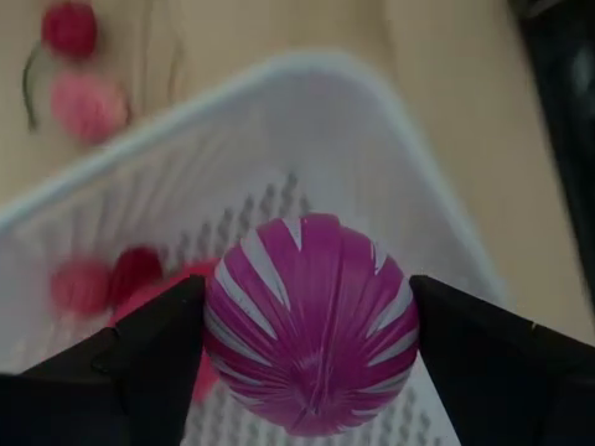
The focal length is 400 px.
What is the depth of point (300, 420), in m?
0.091
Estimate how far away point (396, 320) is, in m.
0.089
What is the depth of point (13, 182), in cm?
18.7
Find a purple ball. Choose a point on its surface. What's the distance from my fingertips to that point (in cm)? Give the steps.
Where the fingertips would meet: at (309, 297), depth ≈ 11.0 cm
Purple ball: at (311, 338), depth ≈ 8.5 cm
Ahead = object depth - fingertip depth = 8.5 - 11.0 = -2.5 cm
Right of the fingertips ≈ -0.2 cm
Down from the fingertips ≈ 0.5 cm
Total distance = √(ahead² + right² + down²) = √((-2.5)² + (-0.2)² + 0.5²) = 2.6 cm
